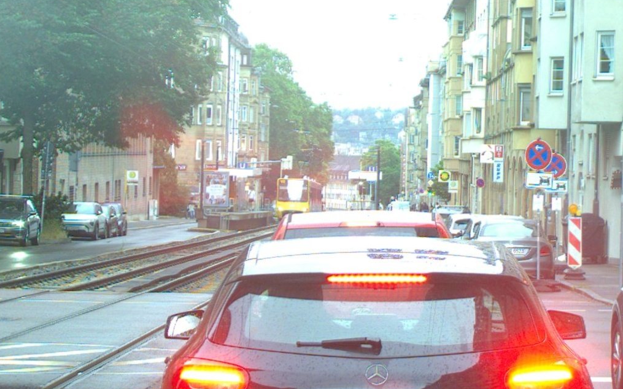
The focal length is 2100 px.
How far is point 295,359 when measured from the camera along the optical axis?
761cm

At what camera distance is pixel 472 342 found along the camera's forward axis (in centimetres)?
762

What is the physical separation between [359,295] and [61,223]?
7094cm

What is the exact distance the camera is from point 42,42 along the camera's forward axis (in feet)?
195

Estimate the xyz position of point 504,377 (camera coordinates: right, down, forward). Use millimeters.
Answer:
(696, 659, 7579)

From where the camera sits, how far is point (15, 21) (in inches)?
2235

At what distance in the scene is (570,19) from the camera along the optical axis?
238 feet

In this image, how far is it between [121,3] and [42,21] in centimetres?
596

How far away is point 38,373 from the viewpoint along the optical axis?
60.2 ft

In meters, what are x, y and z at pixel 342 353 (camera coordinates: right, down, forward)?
(0.11, 0.57, 7.58)

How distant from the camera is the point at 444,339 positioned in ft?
24.9

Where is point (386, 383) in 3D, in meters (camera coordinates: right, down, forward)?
(0.27, 0.68, 7.57)

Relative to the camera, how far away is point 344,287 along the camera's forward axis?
304 inches

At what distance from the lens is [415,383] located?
7531mm
